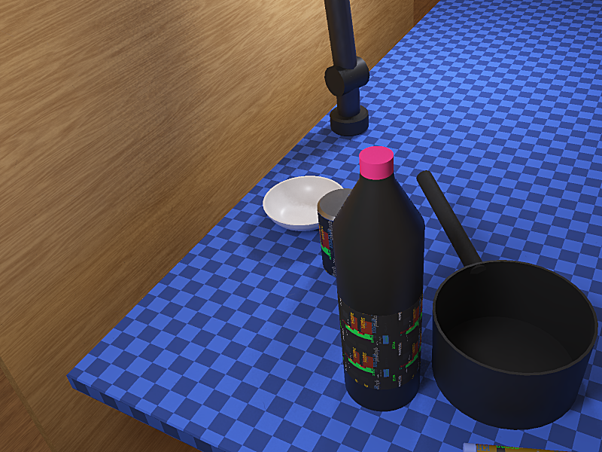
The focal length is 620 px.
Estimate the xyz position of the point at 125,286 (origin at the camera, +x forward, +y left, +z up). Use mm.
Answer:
(1035, 292, -101)

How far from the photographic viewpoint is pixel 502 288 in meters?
0.761

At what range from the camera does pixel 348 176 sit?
3.541ft

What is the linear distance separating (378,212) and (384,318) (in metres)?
0.118

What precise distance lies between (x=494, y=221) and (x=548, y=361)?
27.3cm

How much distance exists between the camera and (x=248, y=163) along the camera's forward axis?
1281 mm

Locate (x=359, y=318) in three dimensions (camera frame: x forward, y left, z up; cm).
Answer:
(61.9, -5.8, -9.2)

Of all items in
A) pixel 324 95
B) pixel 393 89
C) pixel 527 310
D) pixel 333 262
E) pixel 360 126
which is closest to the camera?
pixel 527 310

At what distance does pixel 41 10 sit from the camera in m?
0.775

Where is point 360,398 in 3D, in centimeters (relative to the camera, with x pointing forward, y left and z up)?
(70.2, -6.7, -19.5)

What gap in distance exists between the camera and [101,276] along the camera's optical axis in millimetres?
981

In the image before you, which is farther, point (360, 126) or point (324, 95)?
point (324, 95)

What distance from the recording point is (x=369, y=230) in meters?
0.557

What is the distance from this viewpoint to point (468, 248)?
2.476 feet

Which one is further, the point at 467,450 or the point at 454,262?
the point at 454,262

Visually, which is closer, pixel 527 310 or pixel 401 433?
pixel 401 433

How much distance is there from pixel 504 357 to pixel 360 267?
27.6 centimetres

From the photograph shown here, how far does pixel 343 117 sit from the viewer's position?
1175 millimetres

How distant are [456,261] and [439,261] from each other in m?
0.023

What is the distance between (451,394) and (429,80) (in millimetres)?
826

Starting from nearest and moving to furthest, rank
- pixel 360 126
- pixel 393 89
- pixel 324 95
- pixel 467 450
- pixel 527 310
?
pixel 467 450 → pixel 527 310 → pixel 360 126 → pixel 393 89 → pixel 324 95

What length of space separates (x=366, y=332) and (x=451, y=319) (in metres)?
0.186

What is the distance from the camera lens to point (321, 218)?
828 millimetres
